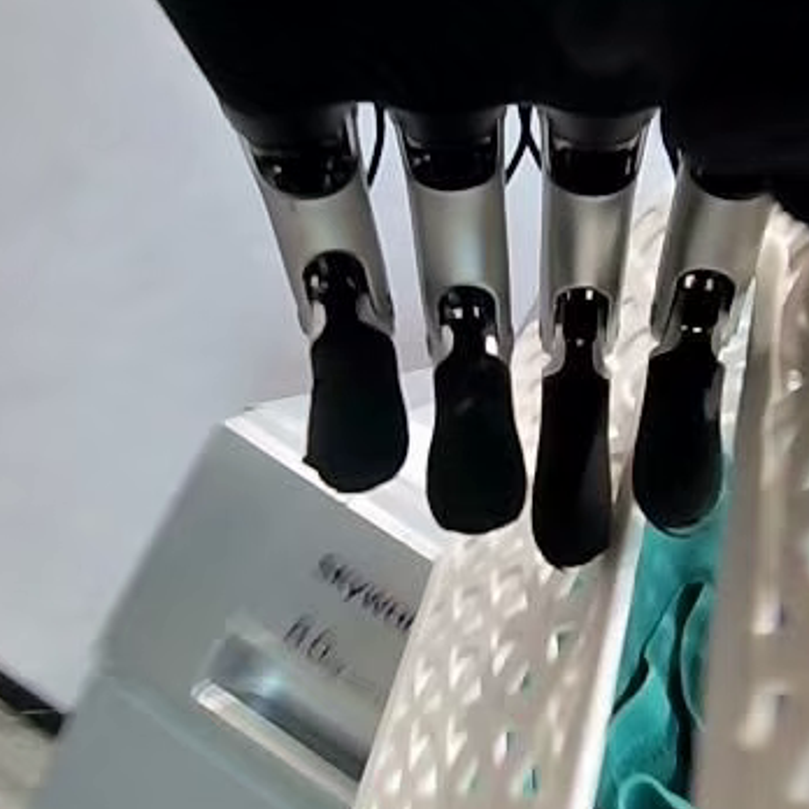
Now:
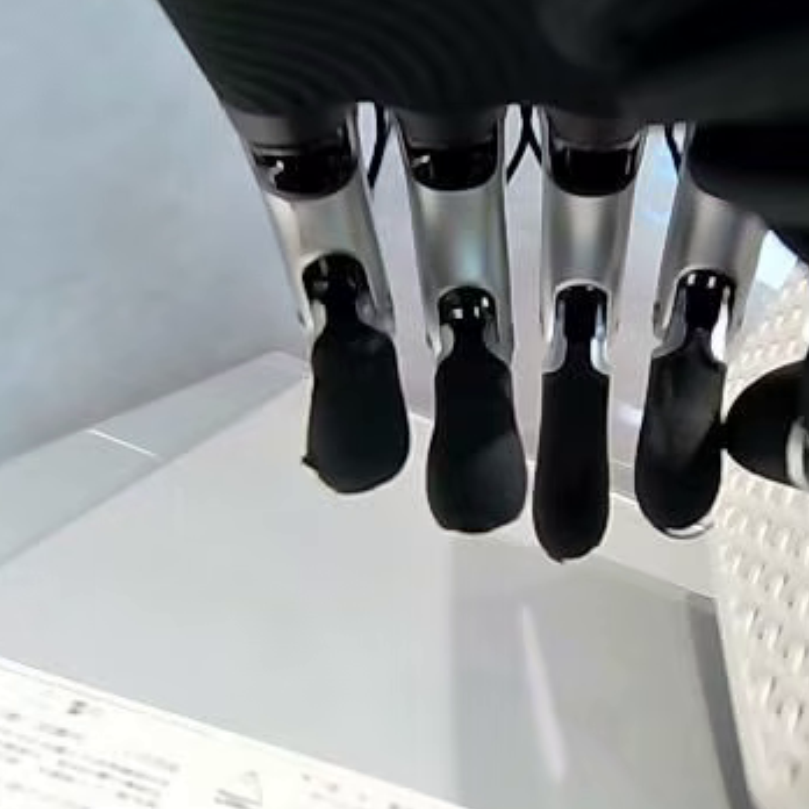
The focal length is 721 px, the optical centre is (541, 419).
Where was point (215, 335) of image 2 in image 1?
hidden
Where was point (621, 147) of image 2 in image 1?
on the gripper
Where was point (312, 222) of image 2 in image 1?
on the gripper
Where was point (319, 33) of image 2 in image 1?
on the gripper
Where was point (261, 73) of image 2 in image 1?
on the gripper
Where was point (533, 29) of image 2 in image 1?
on the gripper
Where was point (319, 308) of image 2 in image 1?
on the gripper
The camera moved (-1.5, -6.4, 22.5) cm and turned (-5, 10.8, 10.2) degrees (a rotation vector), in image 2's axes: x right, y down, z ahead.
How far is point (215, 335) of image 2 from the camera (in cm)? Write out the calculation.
Same point in image 1: hidden, so can't triangulate
Depth by eye ≈ 53.8 cm
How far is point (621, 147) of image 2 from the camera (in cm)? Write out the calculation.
Same point in image 1: it moves with the camera, so can't triangulate
Depth by eye ≈ 9.7 cm
